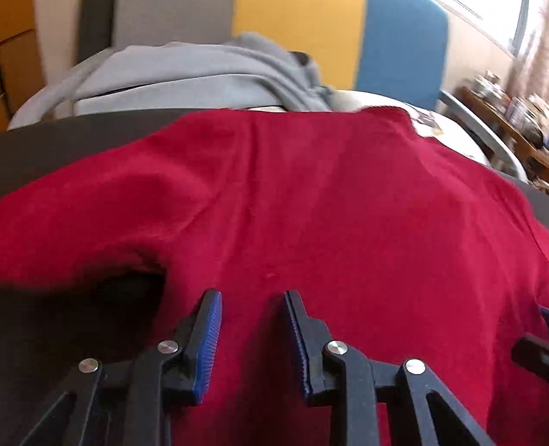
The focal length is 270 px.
By my estimate, the point at (288, 58) is 586 mm from the camera.
The 3D distance between the point at (123, 79) and the point at (199, 324) comes to 584 mm.
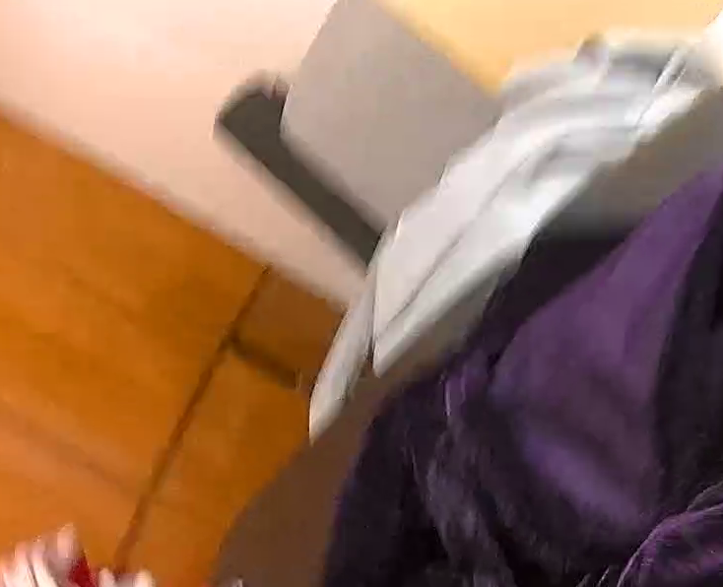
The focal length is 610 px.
By my estimate, the point at (228, 348) is 1533 mm from the camera.
The 3D distance between the point at (228, 348) and the point at (109, 450) comes to 417 mm.
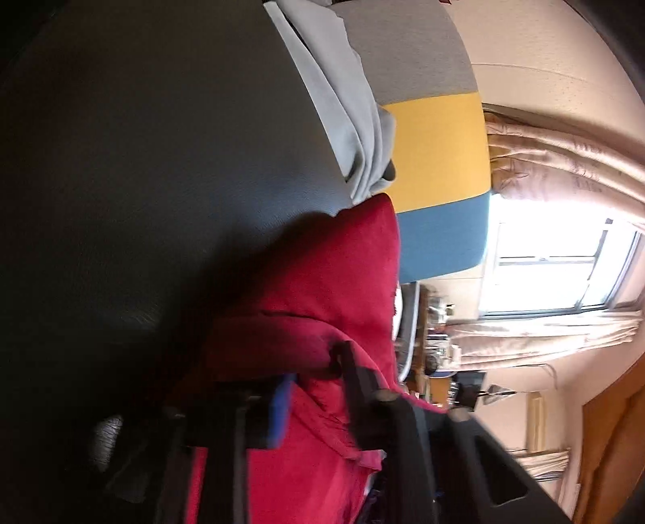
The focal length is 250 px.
By my estimate, the point at (288, 196) is 178 mm from the camera.
The 3D distance between the point at (421, 330) and the point at (285, 218) comes to 1357 mm.
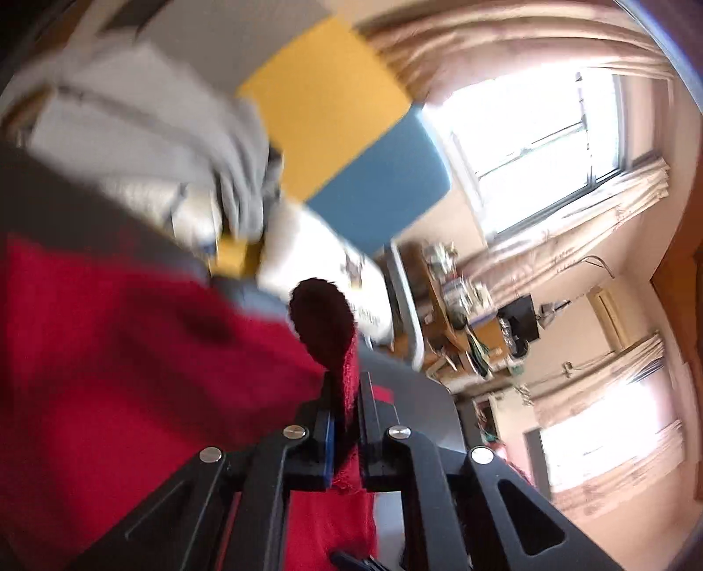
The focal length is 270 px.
By my estimate, the point at (150, 277) is 178 mm from the camera.
The 3D distance between the point at (151, 373) and the point at (150, 277) comes to 78 mm.
